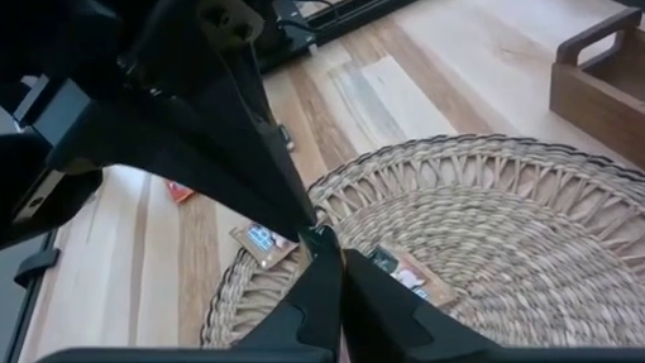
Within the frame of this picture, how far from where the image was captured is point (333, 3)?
65.7 cm

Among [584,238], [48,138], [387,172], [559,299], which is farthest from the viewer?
[387,172]

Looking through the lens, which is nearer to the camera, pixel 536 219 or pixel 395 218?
pixel 536 219

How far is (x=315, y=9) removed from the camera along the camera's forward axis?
26.05 inches

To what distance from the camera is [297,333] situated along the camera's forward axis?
62 millimetres

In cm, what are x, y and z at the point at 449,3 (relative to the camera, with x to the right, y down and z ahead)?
(17.4, -24.5, 57.9)

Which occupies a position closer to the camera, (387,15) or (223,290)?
(223,290)

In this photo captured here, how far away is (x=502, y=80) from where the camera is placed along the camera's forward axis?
17.24 inches

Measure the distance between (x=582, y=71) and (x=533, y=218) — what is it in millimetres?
151

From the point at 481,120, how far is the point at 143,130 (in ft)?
1.171

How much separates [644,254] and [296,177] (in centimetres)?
25.7

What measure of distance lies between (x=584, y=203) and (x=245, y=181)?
282mm

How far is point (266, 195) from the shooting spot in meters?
0.131

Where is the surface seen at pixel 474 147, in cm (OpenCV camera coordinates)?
(13.7, -3.1, 37.9)

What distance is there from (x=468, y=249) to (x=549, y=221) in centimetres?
6.1

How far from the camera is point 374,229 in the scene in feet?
1.160

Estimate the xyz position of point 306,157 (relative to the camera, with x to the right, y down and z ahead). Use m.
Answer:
(-0.018, -0.026, 0.454)

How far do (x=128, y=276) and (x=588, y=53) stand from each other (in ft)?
1.671

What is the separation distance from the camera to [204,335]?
333 mm

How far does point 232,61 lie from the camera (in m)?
0.140

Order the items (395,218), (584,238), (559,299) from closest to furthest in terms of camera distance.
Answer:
(559,299) → (584,238) → (395,218)

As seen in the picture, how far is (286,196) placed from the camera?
5.14 inches

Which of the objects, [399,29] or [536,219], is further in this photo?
[399,29]
